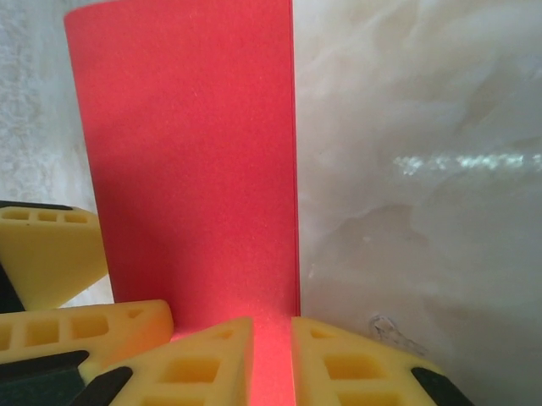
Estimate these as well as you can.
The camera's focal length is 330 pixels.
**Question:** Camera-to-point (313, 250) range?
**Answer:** I'd say 90 millimeters.

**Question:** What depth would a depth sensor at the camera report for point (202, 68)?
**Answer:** About 94 millimeters from the camera.

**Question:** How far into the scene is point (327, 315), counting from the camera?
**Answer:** 90 millimeters from the camera.

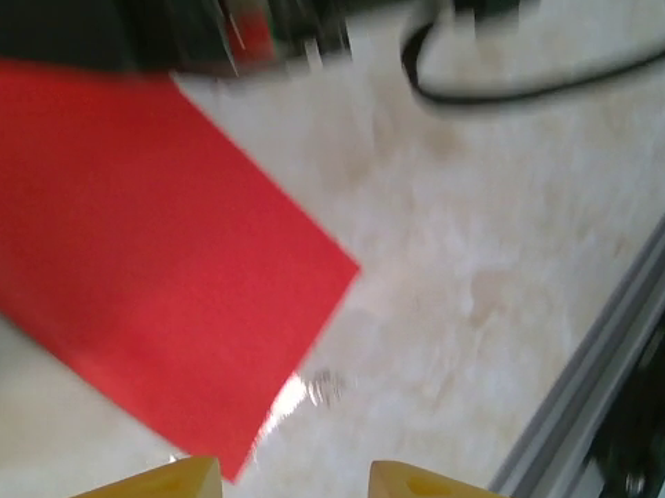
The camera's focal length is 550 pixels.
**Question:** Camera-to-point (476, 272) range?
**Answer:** I'd say 277 millimeters.

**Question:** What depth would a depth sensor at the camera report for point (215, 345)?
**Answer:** About 181 millimeters from the camera.

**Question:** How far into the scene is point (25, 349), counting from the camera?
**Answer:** 144 millimeters from the camera.

